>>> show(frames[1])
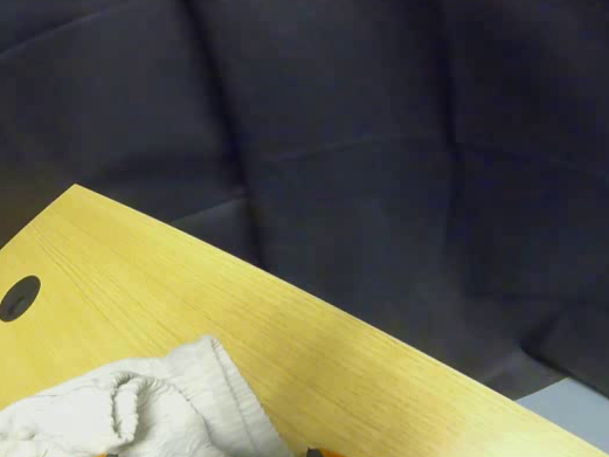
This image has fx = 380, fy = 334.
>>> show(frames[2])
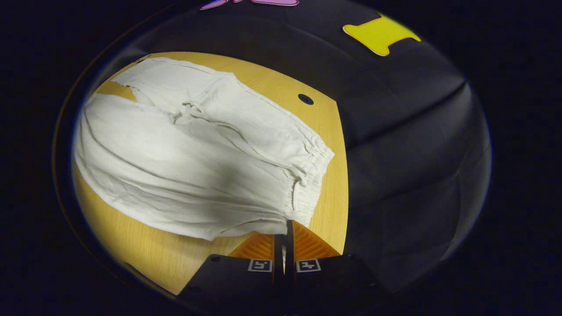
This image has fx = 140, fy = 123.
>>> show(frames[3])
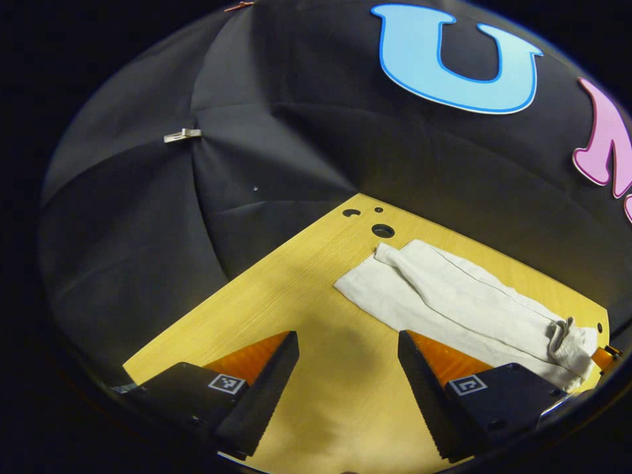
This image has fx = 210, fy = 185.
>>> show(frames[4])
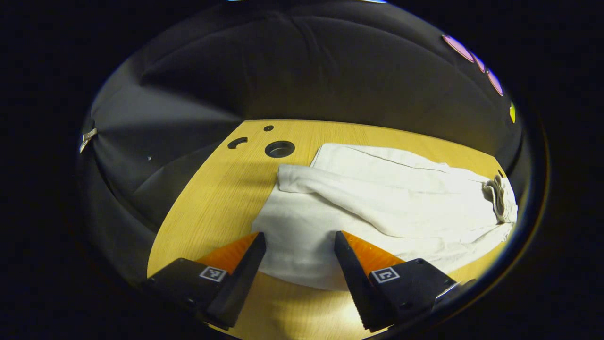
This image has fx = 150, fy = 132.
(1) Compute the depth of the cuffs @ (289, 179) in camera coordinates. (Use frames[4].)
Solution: 190 mm
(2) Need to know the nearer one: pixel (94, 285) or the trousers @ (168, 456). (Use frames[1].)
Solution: the trousers @ (168, 456)
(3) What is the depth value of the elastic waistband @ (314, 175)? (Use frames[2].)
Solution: 247 mm
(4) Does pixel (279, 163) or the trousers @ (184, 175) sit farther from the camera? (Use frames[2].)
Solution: pixel (279, 163)
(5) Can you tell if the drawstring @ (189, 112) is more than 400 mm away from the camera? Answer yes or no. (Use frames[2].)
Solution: no
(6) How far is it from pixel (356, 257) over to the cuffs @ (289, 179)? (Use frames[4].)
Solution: 129 mm
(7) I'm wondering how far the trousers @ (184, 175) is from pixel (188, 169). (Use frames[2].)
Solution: 11 mm
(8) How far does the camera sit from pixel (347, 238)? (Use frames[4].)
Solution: 125 mm
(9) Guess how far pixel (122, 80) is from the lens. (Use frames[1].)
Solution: 372 mm
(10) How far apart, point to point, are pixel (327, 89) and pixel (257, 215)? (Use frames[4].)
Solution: 281 mm
